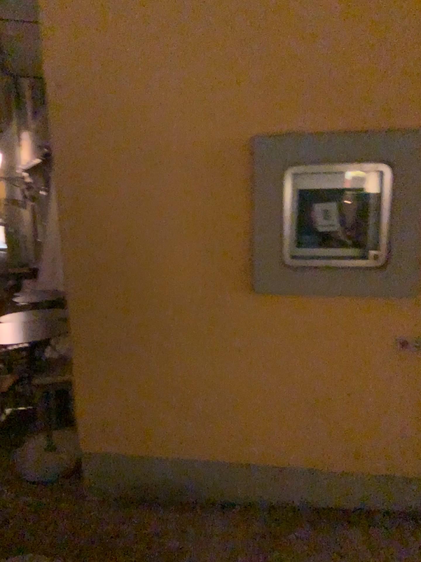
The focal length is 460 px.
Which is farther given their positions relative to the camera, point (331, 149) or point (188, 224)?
point (188, 224)

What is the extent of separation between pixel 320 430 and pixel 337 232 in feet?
3.19

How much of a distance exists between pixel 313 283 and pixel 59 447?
2.01m

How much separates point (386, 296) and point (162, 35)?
1.52m

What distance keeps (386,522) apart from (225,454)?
0.81 m

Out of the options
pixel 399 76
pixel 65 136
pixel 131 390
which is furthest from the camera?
pixel 131 390

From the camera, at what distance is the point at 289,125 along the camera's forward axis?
80.3 inches

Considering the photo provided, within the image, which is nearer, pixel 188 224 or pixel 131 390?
pixel 188 224

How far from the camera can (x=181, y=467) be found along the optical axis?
95.9 inches

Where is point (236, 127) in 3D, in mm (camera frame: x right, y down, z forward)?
(121, -656, 2066)

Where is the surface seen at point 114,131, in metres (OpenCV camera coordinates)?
(-0.44, -0.66, 2.15)

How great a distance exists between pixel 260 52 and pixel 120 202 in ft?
2.99

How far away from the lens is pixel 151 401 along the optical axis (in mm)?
2387

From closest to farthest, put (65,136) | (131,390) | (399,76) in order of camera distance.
1. (399,76)
2. (65,136)
3. (131,390)

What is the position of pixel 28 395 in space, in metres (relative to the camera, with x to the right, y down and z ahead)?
(-1.54, 1.03, 3.96)

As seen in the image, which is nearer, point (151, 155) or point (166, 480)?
point (151, 155)

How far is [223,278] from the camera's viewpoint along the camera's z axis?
7.25 ft

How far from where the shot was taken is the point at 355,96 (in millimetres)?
1970

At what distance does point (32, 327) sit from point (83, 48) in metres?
2.55

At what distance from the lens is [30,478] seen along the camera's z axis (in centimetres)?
280

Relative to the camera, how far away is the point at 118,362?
237cm

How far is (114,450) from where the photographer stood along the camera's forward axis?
2.47m

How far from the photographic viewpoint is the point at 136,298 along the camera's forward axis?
90.1 inches
